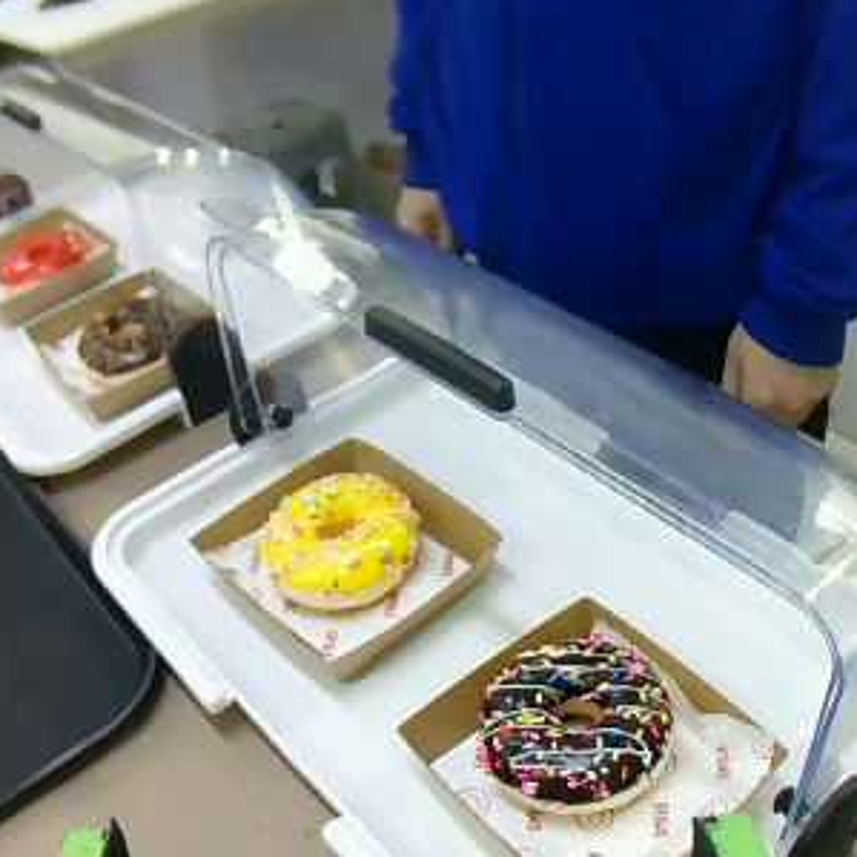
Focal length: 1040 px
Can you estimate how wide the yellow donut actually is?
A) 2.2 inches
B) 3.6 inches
B)
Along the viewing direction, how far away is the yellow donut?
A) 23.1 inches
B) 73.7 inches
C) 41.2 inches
A)
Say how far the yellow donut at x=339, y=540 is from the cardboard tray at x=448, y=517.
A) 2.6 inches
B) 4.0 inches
A)
